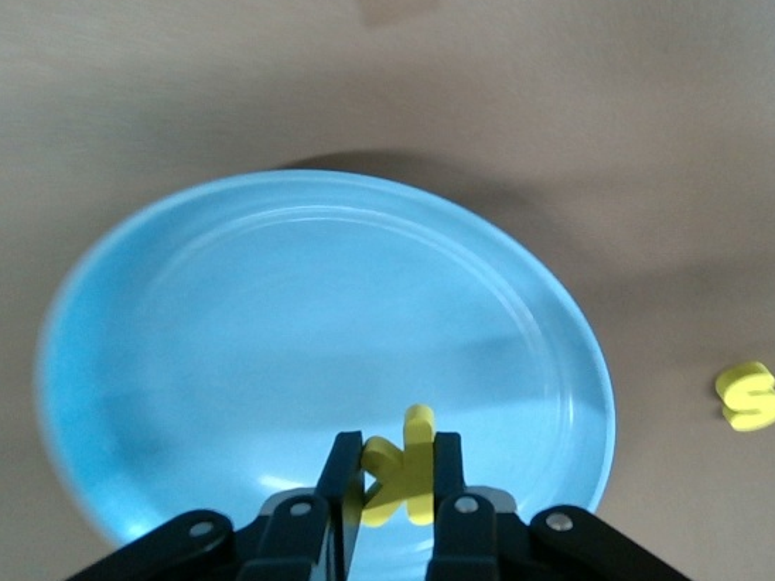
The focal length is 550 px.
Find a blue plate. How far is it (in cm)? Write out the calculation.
Location: (263, 314)
Endpoints: (40, 367), (591, 332)
Size in pixels = sqrt((591 - 40)^2 + (367 - 332)^2) = 552 px
Actual size: about 18.1 cm
Depth = focal length * actual size / size in pixels = 550 * 18.1 / 552 = 18.0 cm
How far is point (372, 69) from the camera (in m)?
0.17
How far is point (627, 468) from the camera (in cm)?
22.1
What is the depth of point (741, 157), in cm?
17.4
